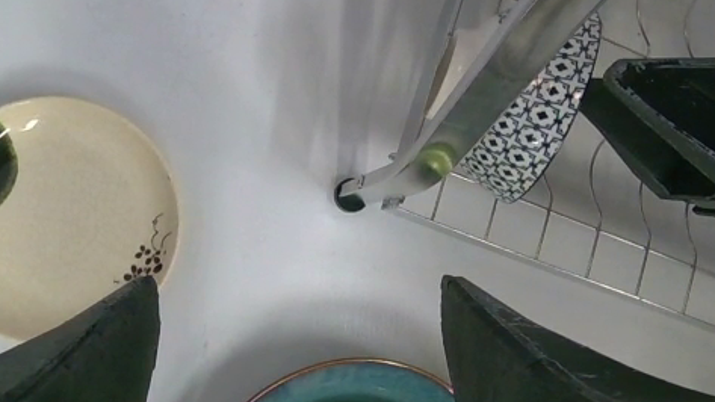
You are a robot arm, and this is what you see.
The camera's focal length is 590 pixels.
Which way, right or left, should you tell someone standing in front of the camera and facing it to turn so the cream black-marked plate near (x=49, y=207) is straight ahead? Answer in JSON.
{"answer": "right"}
Would the cream black-marked plate near (x=49, y=207) be in the half of this photo touching the neighbouring image if the neighbour went on the right? Answer in JSON.
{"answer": "no"}
